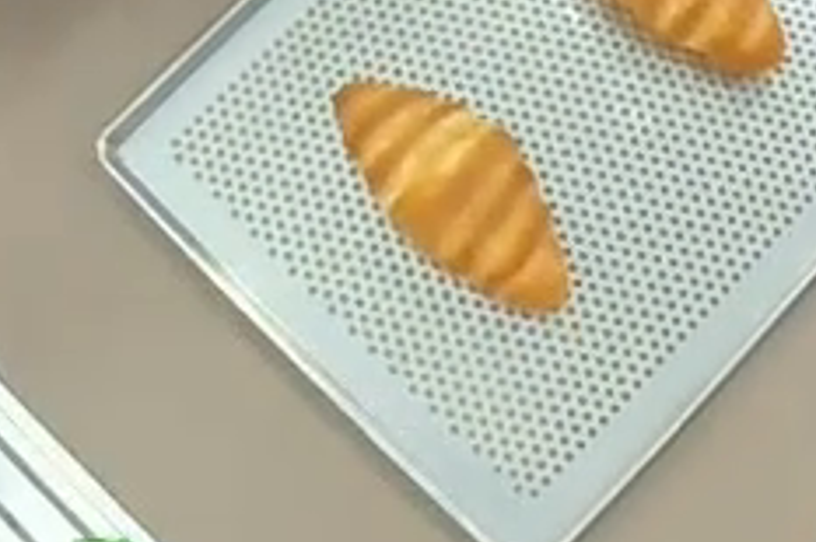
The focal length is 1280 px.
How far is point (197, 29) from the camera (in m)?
0.648
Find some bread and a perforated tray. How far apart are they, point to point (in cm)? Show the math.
Bread: at (453, 180), depth ≈ 58.6 cm
Perforated tray: at (702, 190), depth ≈ 63.7 cm
Difference in the image plane ≈ 12.2 cm
Depth difference = 63.7 - 58.6 = 5.1 cm
Total distance = √(difference in the image plane² + depth difference²) = √(12.2² + 5.1²) = 13.2 cm
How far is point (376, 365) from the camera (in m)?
0.615
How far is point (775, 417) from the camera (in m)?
0.618
